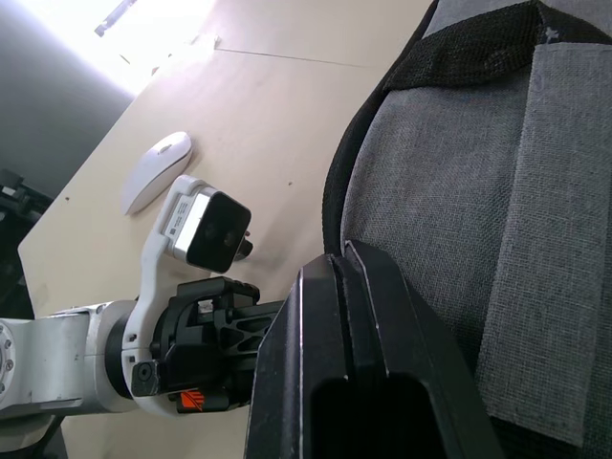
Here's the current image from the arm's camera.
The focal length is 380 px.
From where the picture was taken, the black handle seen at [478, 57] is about 120 millimeters away.
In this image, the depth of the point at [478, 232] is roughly 93 millimeters.
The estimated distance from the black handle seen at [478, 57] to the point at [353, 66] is 232 millimeters.
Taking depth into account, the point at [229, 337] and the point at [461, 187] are 122 millimeters apart.
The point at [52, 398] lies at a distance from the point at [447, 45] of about 241 millimeters.
